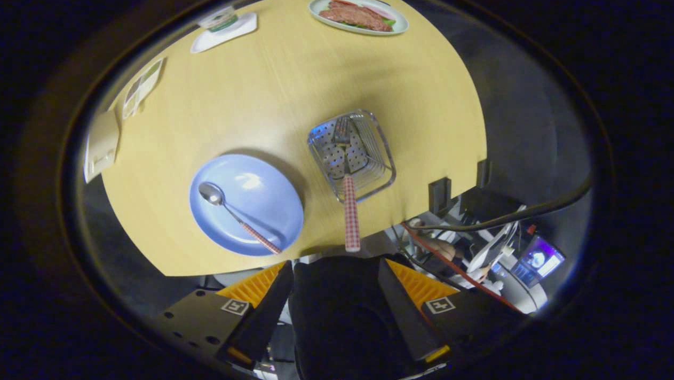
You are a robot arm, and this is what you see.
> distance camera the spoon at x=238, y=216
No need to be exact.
11 in
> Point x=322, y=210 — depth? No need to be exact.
12 in
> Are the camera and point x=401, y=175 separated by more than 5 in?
yes
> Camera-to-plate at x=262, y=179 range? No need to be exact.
10 in
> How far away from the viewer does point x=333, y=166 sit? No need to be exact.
11 in
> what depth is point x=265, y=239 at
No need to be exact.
11 in
